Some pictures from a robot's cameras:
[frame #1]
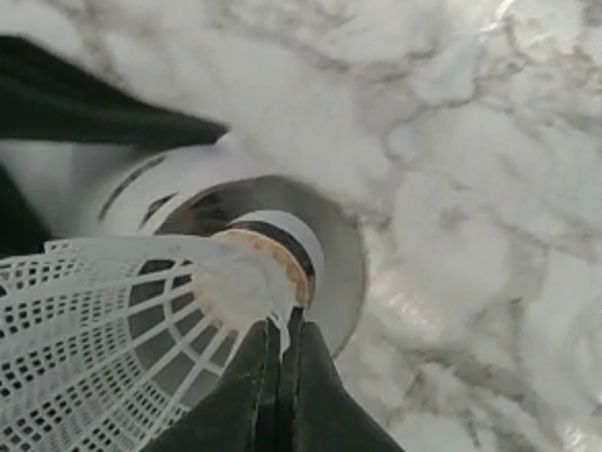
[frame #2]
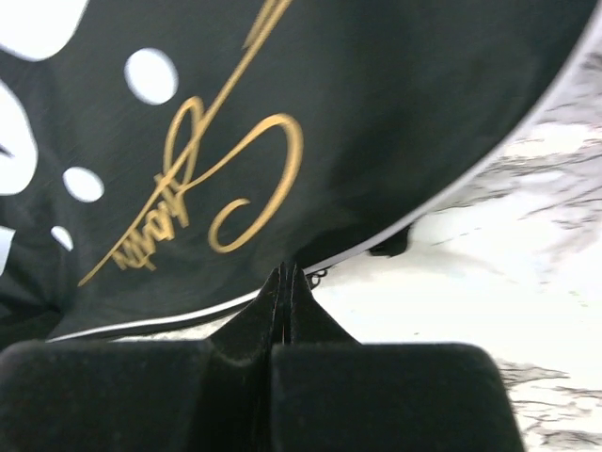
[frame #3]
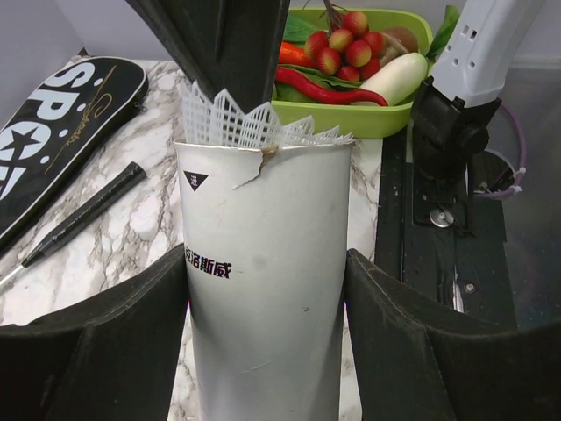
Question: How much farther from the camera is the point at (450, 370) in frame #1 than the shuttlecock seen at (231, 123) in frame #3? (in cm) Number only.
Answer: 33.2

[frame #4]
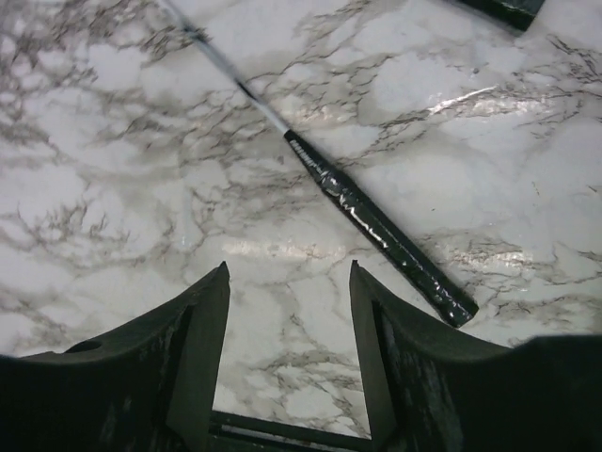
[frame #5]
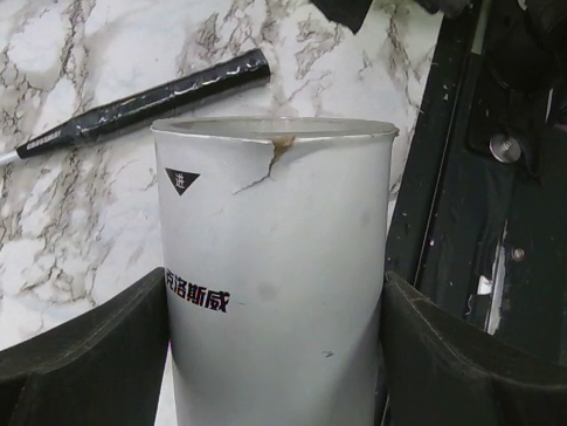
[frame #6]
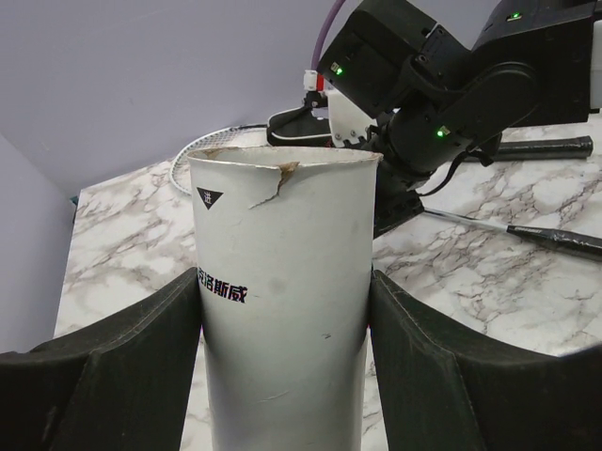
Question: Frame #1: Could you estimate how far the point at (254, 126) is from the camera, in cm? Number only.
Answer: 50.6

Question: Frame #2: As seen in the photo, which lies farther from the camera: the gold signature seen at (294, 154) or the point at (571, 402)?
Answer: point at (571, 402)

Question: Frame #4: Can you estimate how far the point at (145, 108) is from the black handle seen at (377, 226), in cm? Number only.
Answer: 23.8

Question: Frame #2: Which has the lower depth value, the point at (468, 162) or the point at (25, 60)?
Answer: point at (468, 162)

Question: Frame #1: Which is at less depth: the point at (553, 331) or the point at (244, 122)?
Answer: point at (553, 331)

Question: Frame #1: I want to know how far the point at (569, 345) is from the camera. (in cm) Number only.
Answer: 43.5

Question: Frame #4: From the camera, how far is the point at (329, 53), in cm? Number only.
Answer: 29.1

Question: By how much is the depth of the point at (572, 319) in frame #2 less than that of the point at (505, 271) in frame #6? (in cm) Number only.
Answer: 27.1

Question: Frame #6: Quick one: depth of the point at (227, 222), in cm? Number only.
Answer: 10.6

